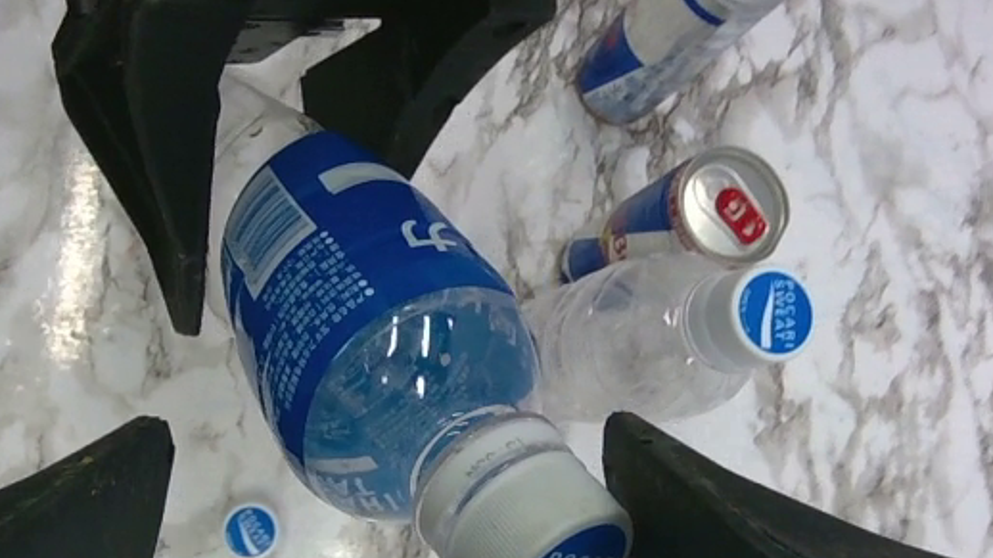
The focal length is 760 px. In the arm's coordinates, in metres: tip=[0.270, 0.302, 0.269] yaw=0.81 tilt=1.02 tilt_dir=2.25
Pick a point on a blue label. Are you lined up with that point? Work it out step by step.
Blue label: at (307, 277)
Where the gripper would land if lowered vertically: (382, 433)
Offset right in the picture ≈ -0.015 m
Offset up in the picture ≈ 0.031 m
Picture right, in the arm's axes = (cos(yaw), sin(yaw)) = (cos(0.81), sin(0.81)) = (0.689, 0.724)
Picture up, in the arm's axes = (-sin(yaw), cos(yaw)) = (-0.724, 0.689)
Move = offset right * picture right + offset up * picture up = -0.015 * (0.689, 0.724) + 0.031 * (-0.724, 0.689) = (-0.033, 0.010) m
Goal = tip + move = (0.270, 0.302) + (-0.033, 0.010) = (0.237, 0.312) m
Length of the move = sqrt((-0.033)^2 + 0.010^2) = 0.034 m
Lined up (within 0.02 m)? 0.034 >= 0.02, so no
